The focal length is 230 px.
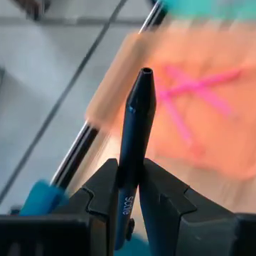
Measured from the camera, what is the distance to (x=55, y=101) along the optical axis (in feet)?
6.772

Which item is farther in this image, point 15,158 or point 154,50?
point 15,158

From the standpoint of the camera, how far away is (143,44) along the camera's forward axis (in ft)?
1.398

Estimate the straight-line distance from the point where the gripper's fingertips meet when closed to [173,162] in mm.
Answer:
244

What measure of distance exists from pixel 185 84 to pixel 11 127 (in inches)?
88.33

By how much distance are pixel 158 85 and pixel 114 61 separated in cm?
8.9

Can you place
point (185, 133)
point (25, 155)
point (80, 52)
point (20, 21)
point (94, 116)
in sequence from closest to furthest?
point (185, 133), point (94, 116), point (25, 155), point (80, 52), point (20, 21)

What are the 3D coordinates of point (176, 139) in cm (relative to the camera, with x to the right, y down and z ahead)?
(7.3, 1.7, 35.6)

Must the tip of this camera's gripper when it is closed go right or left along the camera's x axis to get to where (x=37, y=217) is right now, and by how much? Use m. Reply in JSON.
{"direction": "left", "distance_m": 0.016}

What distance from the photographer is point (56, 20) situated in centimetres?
276.4

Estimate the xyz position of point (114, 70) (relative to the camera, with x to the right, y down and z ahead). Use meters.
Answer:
(-0.024, -0.101, 0.403)

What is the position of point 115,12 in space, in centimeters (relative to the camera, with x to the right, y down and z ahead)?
(-12.3, -111.8, 222.4)

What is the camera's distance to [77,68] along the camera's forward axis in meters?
2.132

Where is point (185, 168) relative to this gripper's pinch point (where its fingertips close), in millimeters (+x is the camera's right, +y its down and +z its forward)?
(80, 38, 222)

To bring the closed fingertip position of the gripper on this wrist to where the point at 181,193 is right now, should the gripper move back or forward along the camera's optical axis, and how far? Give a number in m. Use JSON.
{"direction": "back", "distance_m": 0.038}

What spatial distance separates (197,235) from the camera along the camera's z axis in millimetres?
53

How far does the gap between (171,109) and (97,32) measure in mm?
2081

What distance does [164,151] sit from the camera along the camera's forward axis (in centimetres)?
35.6

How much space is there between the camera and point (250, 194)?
28.3 cm

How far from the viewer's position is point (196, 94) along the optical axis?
0.375 m

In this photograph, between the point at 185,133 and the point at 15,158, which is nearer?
the point at 185,133

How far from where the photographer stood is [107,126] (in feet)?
1.321

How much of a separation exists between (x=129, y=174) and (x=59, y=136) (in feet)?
6.010

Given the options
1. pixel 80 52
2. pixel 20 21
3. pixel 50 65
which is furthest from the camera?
pixel 20 21

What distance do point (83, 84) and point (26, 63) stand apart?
44.46 inches

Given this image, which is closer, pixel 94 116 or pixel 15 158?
pixel 94 116

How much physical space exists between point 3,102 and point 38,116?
0.758 m
